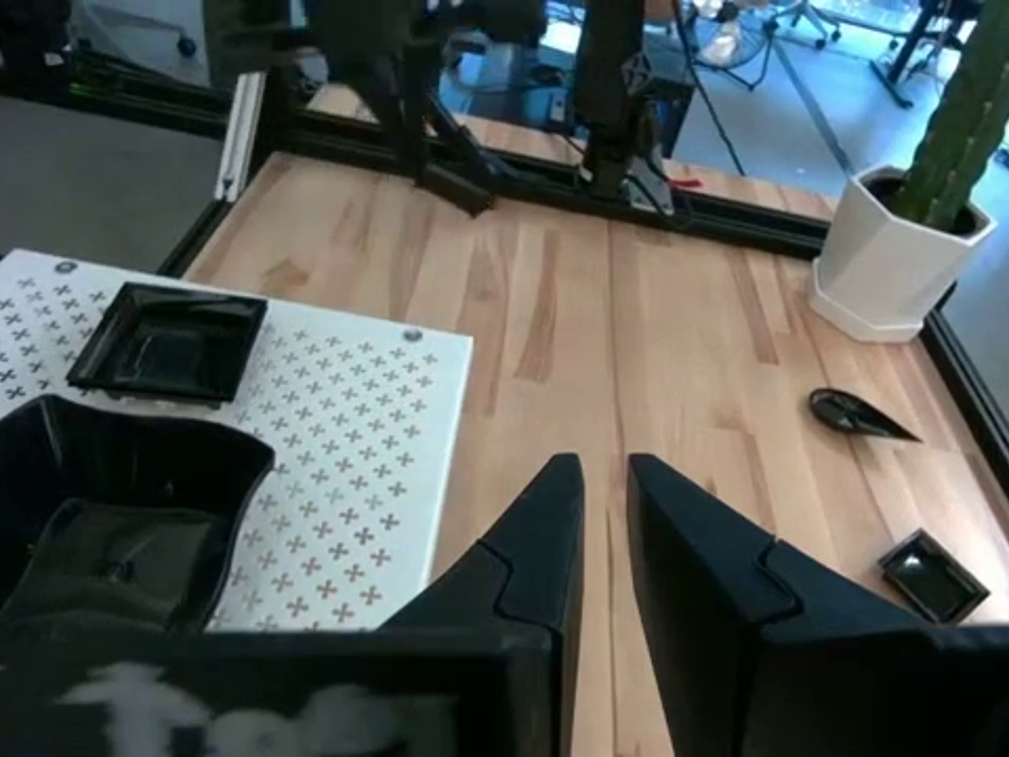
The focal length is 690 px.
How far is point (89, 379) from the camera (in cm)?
27.1
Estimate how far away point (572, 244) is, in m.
0.73
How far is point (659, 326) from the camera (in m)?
0.66
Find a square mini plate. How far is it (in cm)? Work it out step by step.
Location: (167, 350)
Endpoints: (94, 336), (248, 354)
Size in the image = sqrt((248 - 94)^2 + (354 - 336)^2) = 155 px
Real size ≈ 6.3 cm
Depth = focal length * real size / size in the image = 690 * 6.3 / 155 = 28.0 cm
